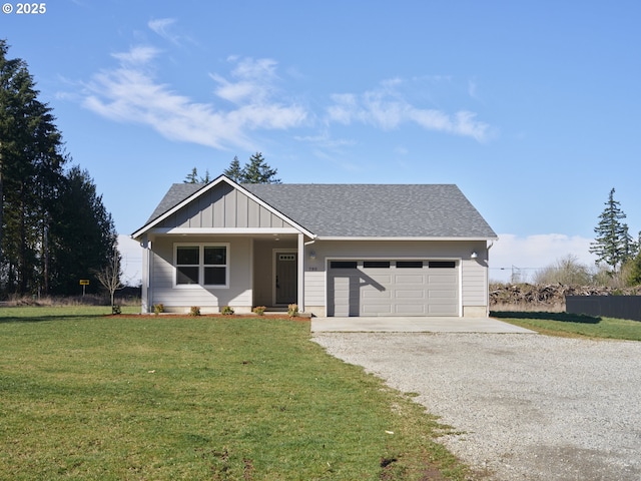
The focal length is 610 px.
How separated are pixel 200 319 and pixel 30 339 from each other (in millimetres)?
6342

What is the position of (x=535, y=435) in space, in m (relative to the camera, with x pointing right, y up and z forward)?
(2.26, -2.05, 6.43)

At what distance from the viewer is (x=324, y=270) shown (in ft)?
69.5

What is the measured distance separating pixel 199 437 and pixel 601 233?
5840 centimetres

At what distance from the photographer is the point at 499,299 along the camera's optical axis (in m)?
31.9

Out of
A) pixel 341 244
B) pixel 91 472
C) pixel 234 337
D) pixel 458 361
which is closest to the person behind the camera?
pixel 91 472

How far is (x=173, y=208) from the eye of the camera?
1970cm

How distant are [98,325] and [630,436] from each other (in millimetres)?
14378

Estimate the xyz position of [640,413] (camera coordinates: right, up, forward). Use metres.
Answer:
(3.97, -2.14, 7.57)

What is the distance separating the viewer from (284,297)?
23.8 m

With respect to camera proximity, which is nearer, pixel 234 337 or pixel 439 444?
pixel 439 444

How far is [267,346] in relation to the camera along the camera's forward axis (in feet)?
44.5

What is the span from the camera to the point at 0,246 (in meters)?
35.6

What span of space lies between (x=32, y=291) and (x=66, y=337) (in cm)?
2776

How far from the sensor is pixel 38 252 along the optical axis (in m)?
39.7

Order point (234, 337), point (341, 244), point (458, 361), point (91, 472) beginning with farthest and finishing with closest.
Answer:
point (341, 244)
point (234, 337)
point (458, 361)
point (91, 472)

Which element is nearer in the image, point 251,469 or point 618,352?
point 251,469

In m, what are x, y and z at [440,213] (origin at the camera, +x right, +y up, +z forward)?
(4.53, 1.00, 23.11)

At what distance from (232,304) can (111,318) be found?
402cm

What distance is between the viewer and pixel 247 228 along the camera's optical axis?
19938 mm

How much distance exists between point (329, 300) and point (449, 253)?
454 cm

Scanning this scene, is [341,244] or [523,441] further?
[341,244]

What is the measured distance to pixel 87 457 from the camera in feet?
17.4
